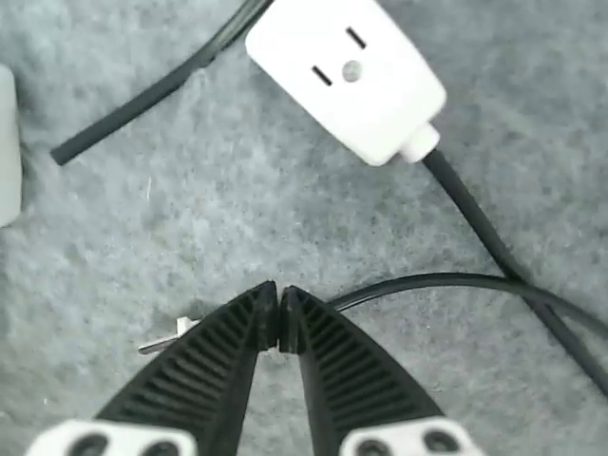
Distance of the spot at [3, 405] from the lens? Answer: roughly 172 mm
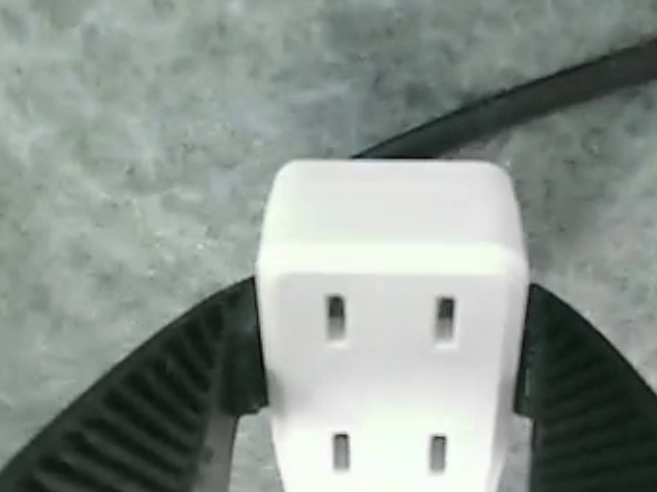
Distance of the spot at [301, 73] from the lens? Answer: roughly 125 mm
